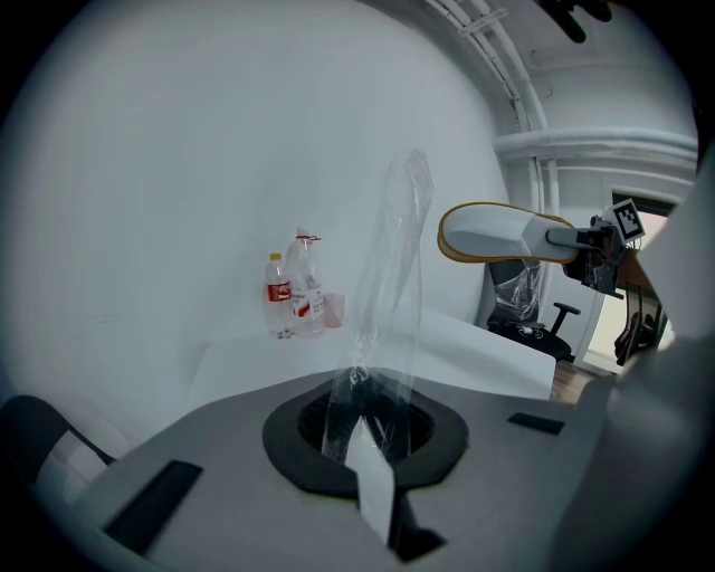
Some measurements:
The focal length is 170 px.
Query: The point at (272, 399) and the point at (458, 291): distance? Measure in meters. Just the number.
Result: 1.156
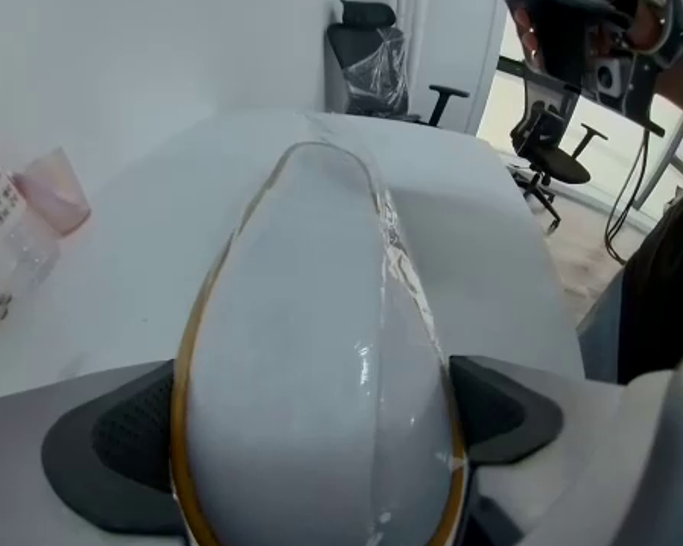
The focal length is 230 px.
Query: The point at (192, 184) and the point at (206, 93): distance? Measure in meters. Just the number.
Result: 0.334
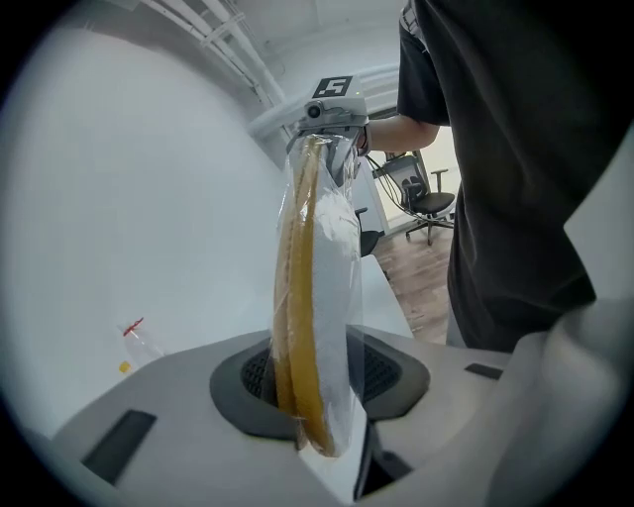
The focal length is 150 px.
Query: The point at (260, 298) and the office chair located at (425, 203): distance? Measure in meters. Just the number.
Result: 1.938
